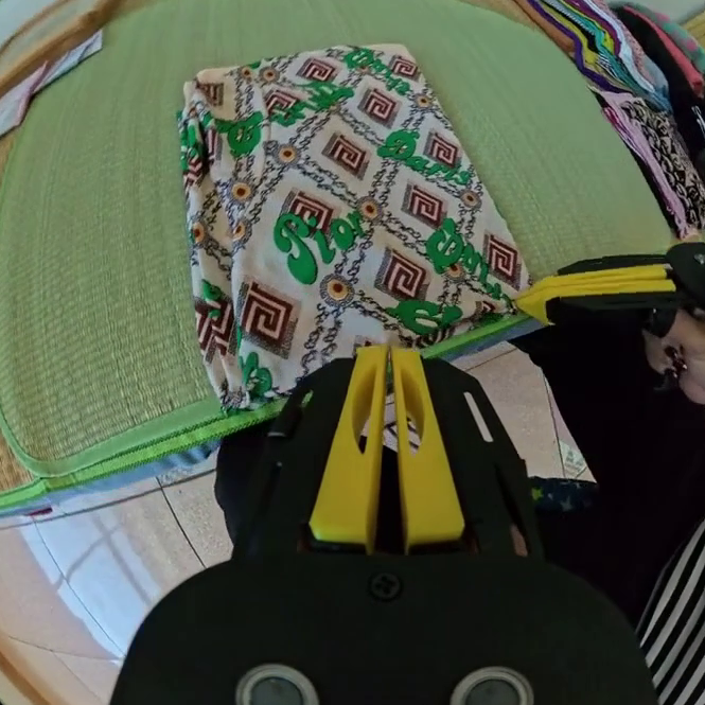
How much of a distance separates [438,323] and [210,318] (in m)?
0.41

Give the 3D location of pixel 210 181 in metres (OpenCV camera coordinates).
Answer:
(-0.286, -0.332, 0.498)

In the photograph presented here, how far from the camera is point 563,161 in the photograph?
27.33 inches

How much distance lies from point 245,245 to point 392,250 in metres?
0.27

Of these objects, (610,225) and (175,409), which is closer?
(175,409)

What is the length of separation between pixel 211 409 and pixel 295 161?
491mm

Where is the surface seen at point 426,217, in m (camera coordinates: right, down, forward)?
(0.150, -0.285, 0.575)

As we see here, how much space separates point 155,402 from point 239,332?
207mm

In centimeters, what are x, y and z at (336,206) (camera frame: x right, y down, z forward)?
(-3.5, -27.7, 52.7)

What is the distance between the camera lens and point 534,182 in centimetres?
65.3

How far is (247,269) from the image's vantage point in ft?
1.57

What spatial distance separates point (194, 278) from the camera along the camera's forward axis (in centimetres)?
48.7

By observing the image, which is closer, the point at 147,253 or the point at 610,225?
the point at 147,253

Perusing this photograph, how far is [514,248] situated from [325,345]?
47.2 cm

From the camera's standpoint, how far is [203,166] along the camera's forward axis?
49.3 cm

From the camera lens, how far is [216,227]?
19.56 inches

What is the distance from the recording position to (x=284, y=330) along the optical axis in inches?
19.34

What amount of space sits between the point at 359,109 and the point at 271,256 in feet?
1.46

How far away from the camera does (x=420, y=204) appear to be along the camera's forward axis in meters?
0.58

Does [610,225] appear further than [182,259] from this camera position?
Yes

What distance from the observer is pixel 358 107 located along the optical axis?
1.874ft
